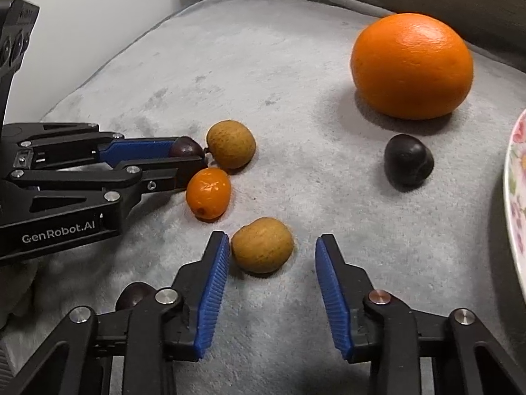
Looking at the small brown longan at pixel <262, 244>, how wide is it? Round it. Answer in a sentence.

The width across the small brown longan at pixel <262, 244> works out to 1 inch.

What is the distance between the floral plate at pixel <519, 162> and the small brown longan at pixel <262, 244>, measured point to point? Round it. Answer in a sentence.

The actual distance between the floral plate at pixel <519, 162> and the small brown longan at pixel <262, 244> is close to 5 inches.

depth of the small brown longan at pixel <262, 244>
Round it. Answer in a sentence.

Measured from the camera, the small brown longan at pixel <262, 244> is 5 inches away.

How far into the scene is the floral plate at pixel <519, 162>, counting from the camera? Round it. Answer in a sentence.

Relative to the camera, the floral plate at pixel <519, 162> sits at a depth of 4 inches.

